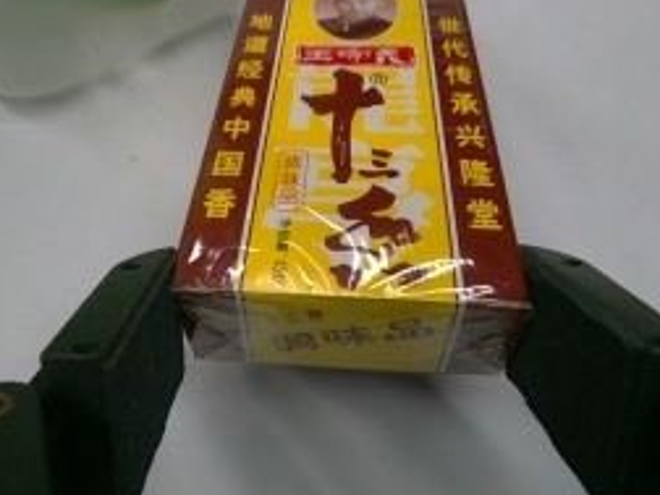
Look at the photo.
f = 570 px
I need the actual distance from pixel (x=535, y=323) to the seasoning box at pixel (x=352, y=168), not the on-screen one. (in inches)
1.5 in

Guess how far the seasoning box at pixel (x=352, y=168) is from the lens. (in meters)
0.095 m

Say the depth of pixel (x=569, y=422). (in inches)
3.1 in

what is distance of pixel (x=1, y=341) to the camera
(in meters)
0.126 m

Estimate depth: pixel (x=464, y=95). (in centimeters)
10.6 cm

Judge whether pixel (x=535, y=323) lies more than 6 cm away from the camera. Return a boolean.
true

